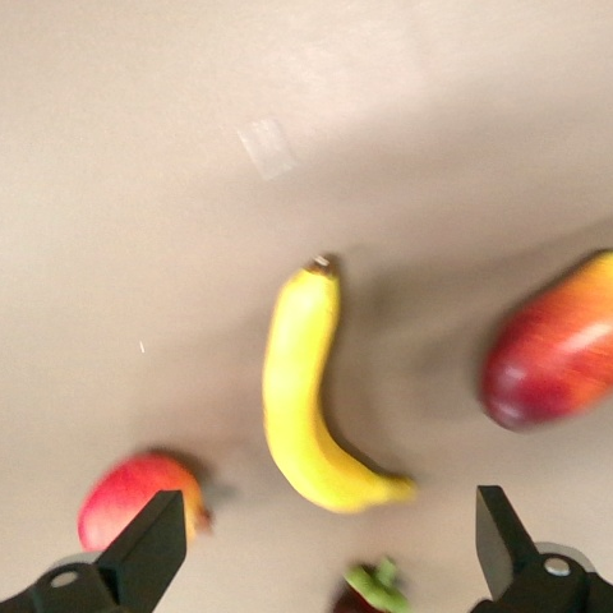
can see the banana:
yes
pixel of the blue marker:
no blue marker in this image
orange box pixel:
orange box not visible
